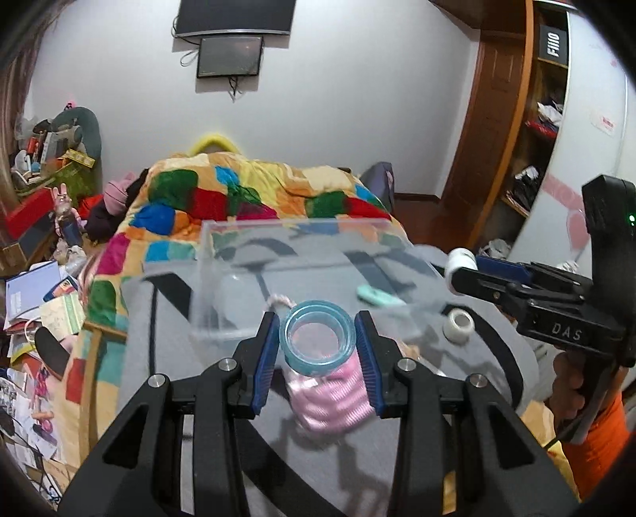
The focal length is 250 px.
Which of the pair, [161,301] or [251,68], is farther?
[251,68]

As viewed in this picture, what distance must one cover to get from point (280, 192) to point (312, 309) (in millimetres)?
783

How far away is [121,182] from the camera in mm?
686

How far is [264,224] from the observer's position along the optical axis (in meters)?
0.291

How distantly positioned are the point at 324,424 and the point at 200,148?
66.65 inches

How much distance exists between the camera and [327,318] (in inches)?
5.17

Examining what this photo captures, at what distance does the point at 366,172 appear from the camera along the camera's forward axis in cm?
188.0

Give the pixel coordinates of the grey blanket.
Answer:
[341, 469]

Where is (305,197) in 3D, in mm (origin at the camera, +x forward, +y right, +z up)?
(861, -44, 215)

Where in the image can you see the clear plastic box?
(278, 254)

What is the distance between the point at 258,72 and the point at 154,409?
68.12 inches

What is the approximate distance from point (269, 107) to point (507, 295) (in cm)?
170.1

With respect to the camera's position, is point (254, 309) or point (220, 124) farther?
point (220, 124)

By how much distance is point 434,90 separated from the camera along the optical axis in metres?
1.613

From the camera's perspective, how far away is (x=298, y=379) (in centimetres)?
18.2

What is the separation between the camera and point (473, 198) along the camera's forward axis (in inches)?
75.57

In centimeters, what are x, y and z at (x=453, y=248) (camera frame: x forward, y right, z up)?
(176.9, 110.1, 7.2)

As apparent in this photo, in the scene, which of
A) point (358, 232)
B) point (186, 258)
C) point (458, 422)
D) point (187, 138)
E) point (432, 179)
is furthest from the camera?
point (432, 179)

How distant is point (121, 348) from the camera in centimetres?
29.5
